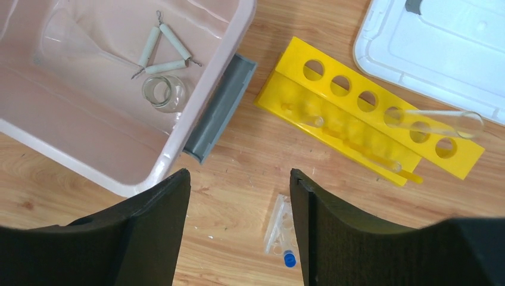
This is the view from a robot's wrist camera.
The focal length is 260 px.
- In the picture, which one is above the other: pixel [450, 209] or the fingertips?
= The fingertips
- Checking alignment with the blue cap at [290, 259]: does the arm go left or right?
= right
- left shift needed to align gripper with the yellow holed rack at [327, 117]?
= No
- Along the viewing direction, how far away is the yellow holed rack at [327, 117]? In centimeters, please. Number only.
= 33.7
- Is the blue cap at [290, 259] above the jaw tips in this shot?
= No
